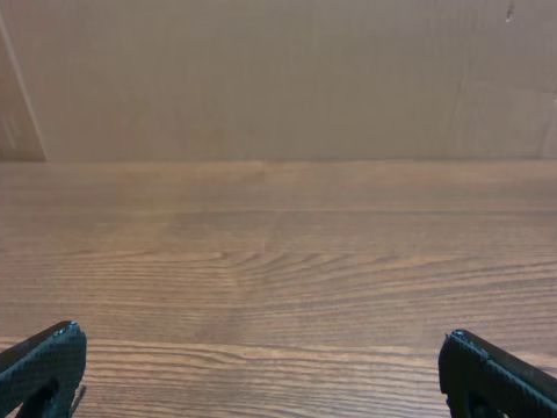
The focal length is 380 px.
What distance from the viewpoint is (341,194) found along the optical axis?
508 mm

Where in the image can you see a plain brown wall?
[276, 70]

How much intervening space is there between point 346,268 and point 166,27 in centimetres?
41.1

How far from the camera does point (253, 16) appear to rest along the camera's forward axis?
1.681 feet

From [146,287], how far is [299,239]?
0.17 m

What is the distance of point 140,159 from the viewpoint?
24.66 inches

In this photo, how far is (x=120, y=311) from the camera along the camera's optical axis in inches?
13.09

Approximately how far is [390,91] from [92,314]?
1.598 feet

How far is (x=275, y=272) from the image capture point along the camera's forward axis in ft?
1.24

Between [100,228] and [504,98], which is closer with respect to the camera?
[100,228]

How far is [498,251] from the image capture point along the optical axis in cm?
39.7

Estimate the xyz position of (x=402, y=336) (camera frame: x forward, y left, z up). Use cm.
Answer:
(30.5, -9.9, -10.2)

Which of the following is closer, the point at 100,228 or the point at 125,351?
the point at 125,351

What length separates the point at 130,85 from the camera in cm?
56.2

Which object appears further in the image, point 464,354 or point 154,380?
point 154,380

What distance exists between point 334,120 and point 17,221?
46.3cm

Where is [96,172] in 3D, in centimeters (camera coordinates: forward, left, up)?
(59.2, 29.1, 5.9)

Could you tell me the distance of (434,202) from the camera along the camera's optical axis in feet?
1.59
